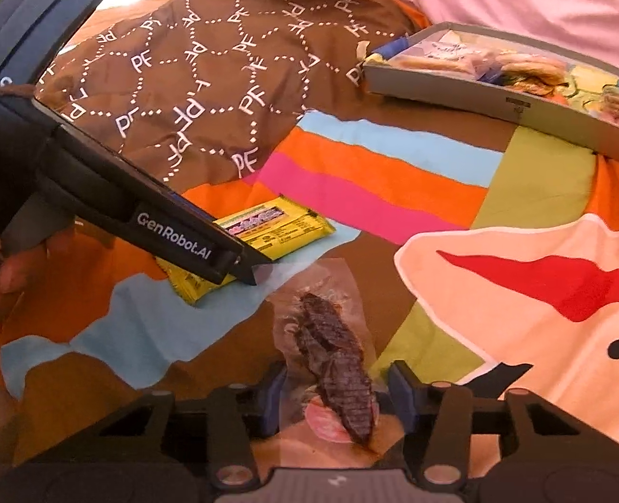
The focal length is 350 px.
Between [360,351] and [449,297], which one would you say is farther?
[449,297]

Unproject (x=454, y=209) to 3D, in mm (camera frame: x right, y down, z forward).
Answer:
(105, -33, 243)

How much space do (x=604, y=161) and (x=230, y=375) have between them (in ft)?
1.059

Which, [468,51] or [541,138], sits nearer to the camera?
[541,138]

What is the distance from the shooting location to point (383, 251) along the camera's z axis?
220 mm

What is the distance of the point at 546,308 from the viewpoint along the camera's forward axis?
165 mm

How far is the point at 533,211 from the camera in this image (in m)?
0.220

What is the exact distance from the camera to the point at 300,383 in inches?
5.04

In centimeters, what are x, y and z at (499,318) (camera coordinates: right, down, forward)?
(10.1, 3.4, 16.6)

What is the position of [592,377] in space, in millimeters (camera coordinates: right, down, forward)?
(126, 54, 113)

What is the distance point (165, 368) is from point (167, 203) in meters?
0.079

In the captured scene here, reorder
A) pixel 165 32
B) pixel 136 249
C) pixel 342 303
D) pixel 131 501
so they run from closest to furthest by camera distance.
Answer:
1. pixel 131 501
2. pixel 342 303
3. pixel 136 249
4. pixel 165 32

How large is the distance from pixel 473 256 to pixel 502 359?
0.082 metres

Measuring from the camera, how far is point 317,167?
292mm

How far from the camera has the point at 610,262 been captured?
0.175 m

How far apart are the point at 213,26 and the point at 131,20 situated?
13.9 centimetres

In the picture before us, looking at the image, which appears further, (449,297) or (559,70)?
(559,70)

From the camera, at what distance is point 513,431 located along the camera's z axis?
0.062 m

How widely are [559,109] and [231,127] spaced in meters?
0.295

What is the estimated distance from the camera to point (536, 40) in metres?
0.364

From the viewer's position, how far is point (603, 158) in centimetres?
21.9

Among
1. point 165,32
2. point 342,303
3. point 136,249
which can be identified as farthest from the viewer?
point 165,32

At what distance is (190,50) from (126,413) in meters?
0.441
